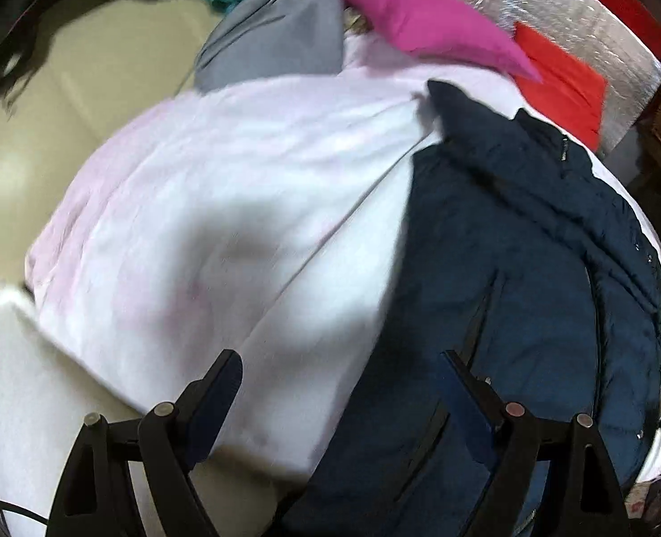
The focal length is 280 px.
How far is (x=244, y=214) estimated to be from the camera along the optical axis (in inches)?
8.28

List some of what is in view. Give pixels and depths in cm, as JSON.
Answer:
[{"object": "bed", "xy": [246, 196], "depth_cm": 22.0}, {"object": "navy jacket", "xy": [515, 285], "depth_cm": 17.9}]

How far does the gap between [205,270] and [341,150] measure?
0.550 feet

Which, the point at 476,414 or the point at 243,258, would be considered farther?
the point at 243,258

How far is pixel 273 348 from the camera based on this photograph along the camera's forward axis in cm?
16.3

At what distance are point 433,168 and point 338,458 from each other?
241 millimetres

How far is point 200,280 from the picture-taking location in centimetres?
18.3

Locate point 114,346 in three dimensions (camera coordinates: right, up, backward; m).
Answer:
(-0.167, -0.058, -0.157)

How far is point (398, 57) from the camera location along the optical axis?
1.382 feet

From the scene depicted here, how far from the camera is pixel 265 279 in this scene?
7.26 inches

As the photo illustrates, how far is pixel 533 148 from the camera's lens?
226 mm

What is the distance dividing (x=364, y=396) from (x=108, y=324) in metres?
0.199

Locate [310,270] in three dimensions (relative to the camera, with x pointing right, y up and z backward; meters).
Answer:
(-0.014, -0.001, -0.187)

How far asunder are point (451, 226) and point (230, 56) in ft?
1.409

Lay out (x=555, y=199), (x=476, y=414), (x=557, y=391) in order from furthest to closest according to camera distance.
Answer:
(x=555, y=199) > (x=557, y=391) > (x=476, y=414)

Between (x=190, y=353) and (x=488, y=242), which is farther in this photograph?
(x=488, y=242)

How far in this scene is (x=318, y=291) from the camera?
0.180m

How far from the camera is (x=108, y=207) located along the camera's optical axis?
0.696 feet
